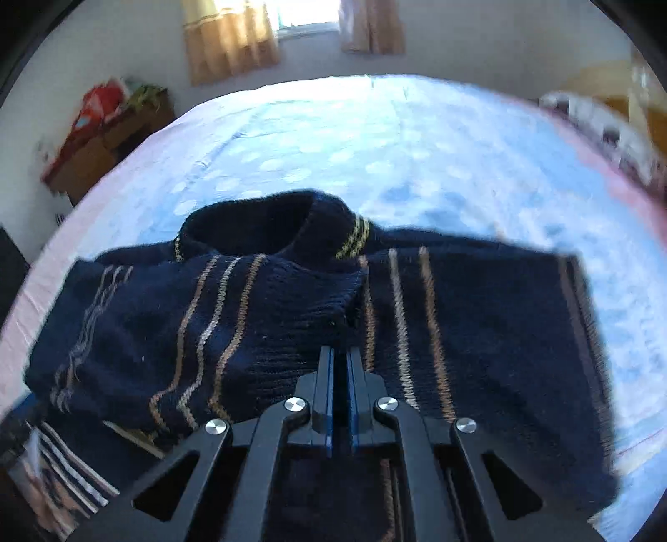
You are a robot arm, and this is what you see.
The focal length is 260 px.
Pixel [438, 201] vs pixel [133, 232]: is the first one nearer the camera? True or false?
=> True
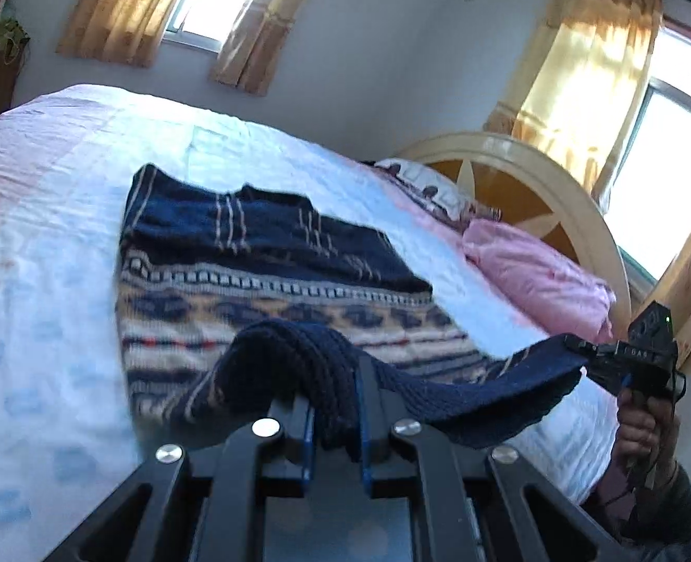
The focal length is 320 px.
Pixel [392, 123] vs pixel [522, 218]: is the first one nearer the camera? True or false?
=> False
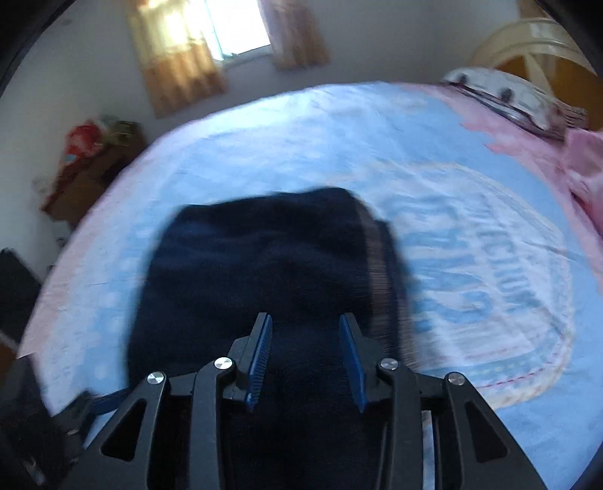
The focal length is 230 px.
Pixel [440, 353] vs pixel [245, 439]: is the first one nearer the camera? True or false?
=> False
